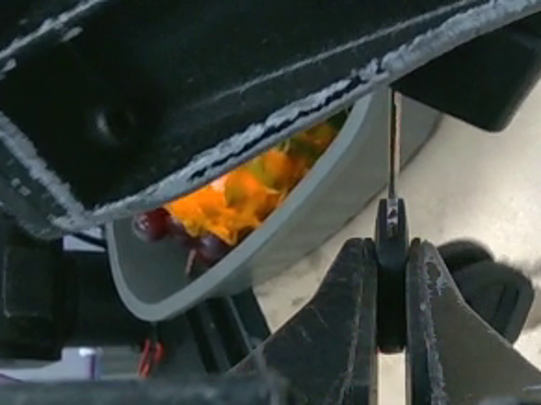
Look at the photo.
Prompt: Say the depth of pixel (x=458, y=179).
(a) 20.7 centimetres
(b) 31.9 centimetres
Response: b

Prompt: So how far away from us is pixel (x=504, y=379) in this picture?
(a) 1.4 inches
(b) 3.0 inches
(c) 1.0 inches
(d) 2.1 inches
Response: b

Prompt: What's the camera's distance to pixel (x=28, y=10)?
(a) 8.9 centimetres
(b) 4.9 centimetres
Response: a

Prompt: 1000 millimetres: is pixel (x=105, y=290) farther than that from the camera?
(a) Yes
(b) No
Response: b

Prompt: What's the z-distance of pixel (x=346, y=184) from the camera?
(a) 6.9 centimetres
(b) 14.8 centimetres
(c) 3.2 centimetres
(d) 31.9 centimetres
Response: d

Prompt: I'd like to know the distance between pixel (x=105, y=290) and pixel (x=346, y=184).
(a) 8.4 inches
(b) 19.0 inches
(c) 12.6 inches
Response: a

